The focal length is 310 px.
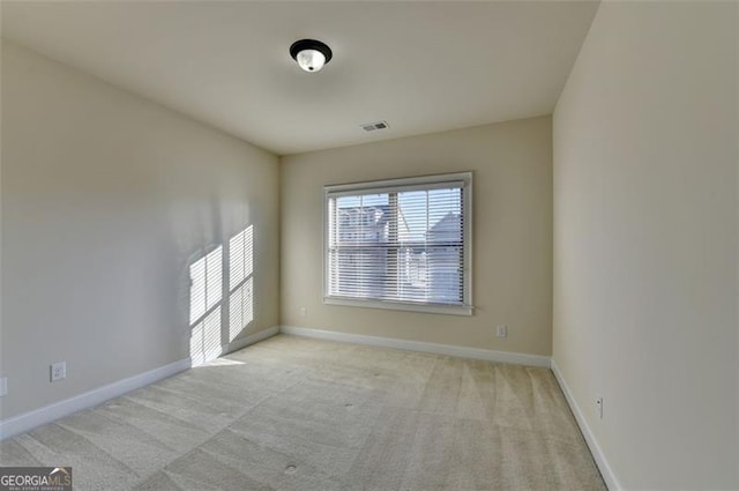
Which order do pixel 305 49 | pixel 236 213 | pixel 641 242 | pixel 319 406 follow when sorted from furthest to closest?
1. pixel 236 213
2. pixel 319 406
3. pixel 305 49
4. pixel 641 242

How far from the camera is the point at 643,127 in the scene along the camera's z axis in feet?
4.23

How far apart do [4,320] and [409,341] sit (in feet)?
11.3

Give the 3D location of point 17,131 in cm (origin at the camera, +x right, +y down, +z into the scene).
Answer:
(-238, -77, 208)

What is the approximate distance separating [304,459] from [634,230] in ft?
6.95

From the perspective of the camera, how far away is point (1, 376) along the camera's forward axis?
201 centimetres

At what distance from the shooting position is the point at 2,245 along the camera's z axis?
6.59 ft

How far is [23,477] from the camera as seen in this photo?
170cm

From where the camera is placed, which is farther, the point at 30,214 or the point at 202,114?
the point at 202,114

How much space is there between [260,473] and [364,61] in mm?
2763

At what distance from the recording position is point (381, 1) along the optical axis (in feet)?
5.67

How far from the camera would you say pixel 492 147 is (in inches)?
135

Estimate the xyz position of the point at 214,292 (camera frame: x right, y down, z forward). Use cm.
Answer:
(-177, 54, 350)

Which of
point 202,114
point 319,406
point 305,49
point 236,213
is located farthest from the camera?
point 236,213

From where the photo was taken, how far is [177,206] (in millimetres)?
3117

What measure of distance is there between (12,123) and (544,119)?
440cm

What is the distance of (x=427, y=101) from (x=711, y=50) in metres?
2.23

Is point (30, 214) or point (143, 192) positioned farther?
point (143, 192)

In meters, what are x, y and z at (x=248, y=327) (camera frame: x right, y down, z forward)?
(-1.57, 1.07, 4.01)

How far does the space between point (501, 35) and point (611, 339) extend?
6.39 feet

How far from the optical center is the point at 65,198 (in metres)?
2.30

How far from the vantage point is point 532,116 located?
3215 mm
